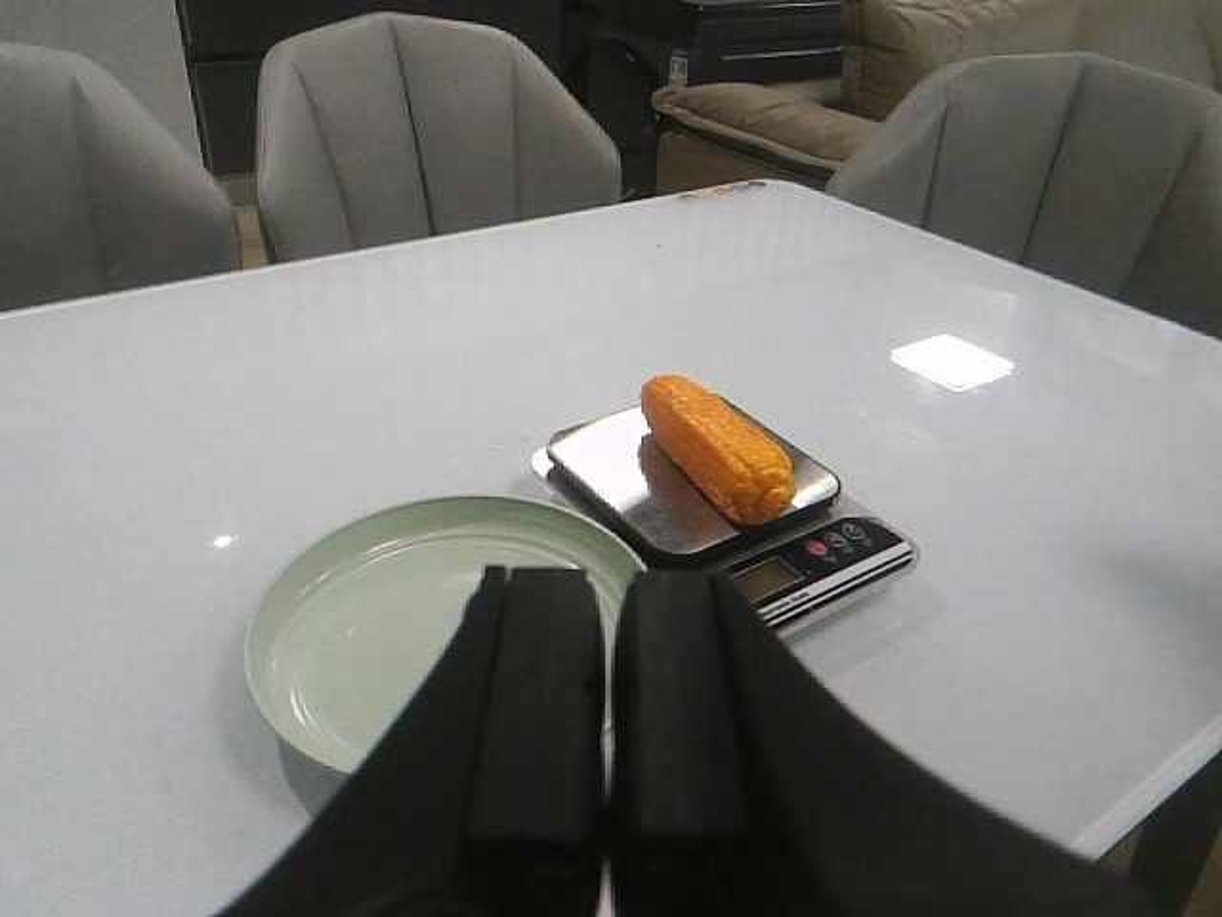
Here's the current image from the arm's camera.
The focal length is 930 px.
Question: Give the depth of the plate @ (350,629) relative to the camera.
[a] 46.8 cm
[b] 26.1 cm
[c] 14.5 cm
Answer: a

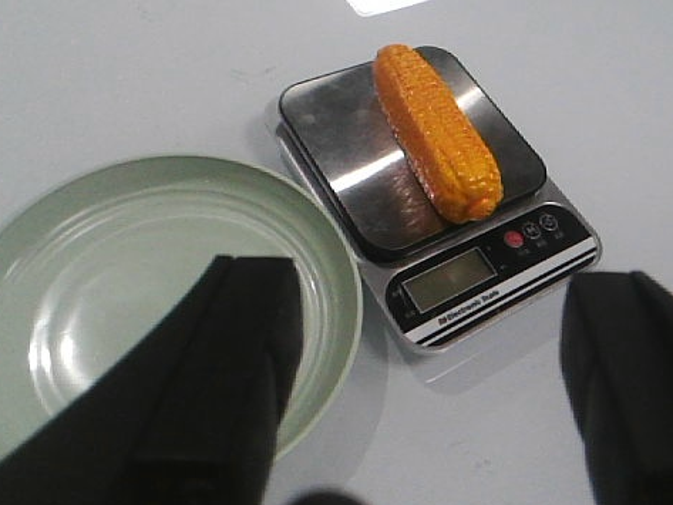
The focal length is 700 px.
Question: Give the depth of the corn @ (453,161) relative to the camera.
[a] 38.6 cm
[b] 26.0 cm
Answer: a

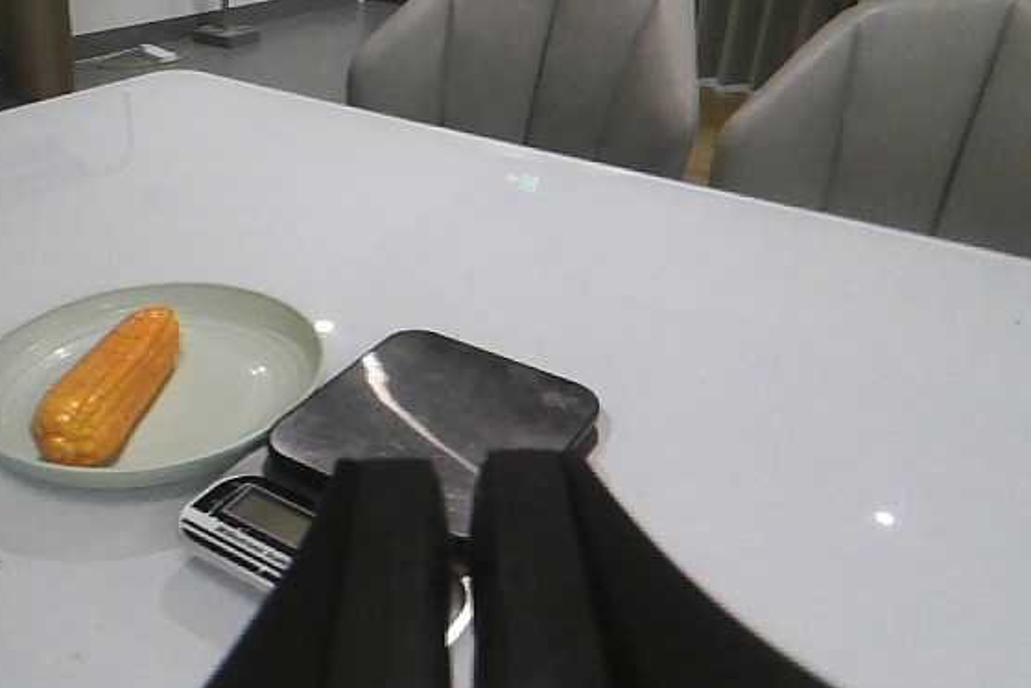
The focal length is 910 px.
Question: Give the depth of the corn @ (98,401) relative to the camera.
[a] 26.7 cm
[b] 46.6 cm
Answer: b

